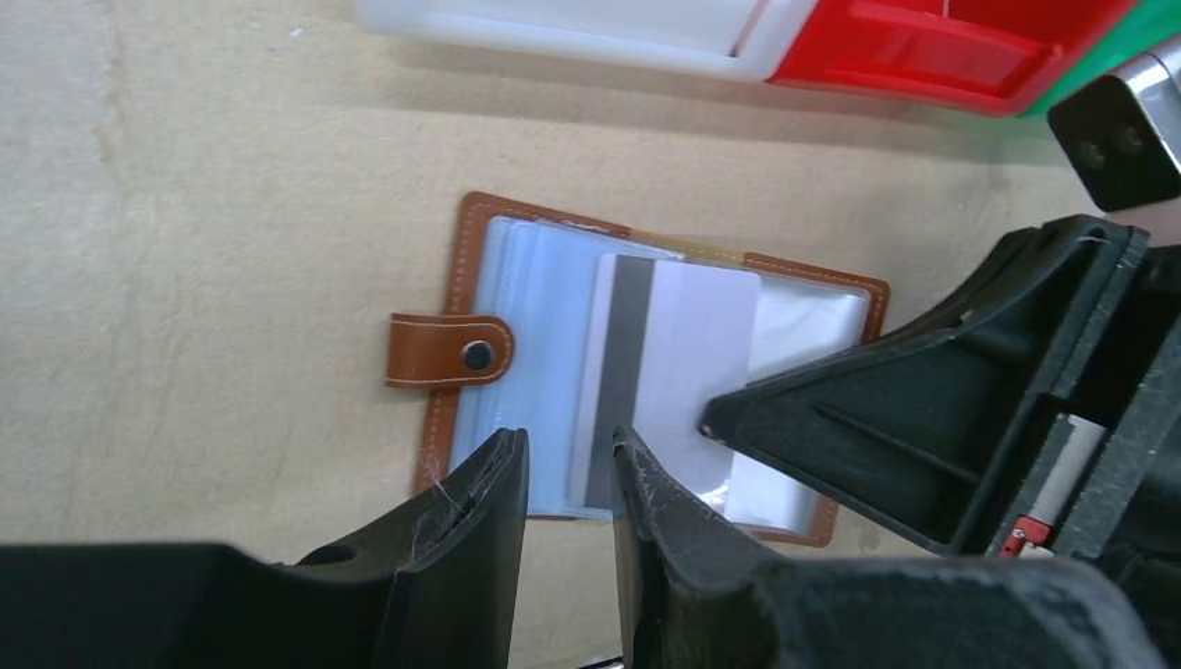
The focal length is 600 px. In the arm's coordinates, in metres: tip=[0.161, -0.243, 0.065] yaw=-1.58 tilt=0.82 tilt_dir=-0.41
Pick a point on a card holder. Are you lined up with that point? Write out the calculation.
Card holder: at (535, 307)
Spot straight below the gripper: (516, 405)
Gap right in the picture: about 0.006 m
Gap up in the picture: about 0.031 m
Picture right, in the arm's axes = (cos(yaw), sin(yaw)) = (cos(-1.58), sin(-1.58)) = (-0.009, -1.000)
Picture up, in the arm's axes = (-sin(yaw), cos(yaw)) = (1.000, -0.009)
Move = gap right * picture right + gap up * picture up = 0.006 * (-0.009, -1.000) + 0.031 * (1.000, -0.009) = (0.031, -0.006) m
Goal = tip + move = (0.161, -0.243) + (0.031, -0.006) = (0.192, -0.249) m
Length of the move = sqrt(0.031^2 + (-0.006)^2) = 0.032 m
Lined up (within 0.02 m)? 0.032 >= 0.02, so no
